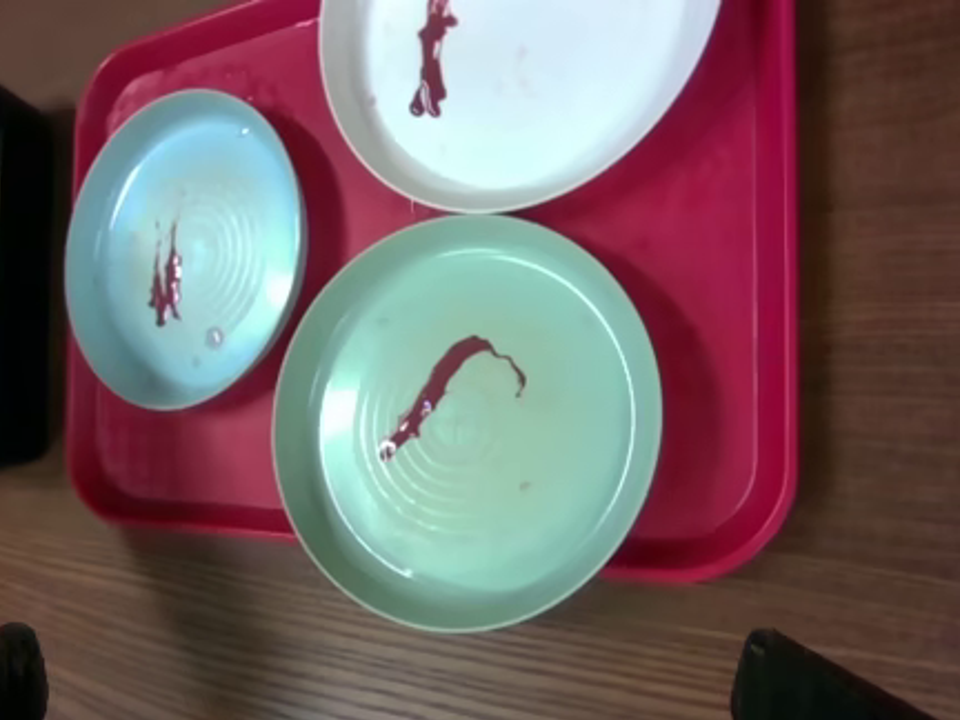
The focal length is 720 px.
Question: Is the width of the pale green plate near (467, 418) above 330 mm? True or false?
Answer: false

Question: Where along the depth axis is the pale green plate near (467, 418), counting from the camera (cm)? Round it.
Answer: approx. 33 cm

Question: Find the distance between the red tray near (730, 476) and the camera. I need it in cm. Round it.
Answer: approx. 29 cm

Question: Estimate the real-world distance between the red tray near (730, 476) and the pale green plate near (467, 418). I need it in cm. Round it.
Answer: approx. 11 cm

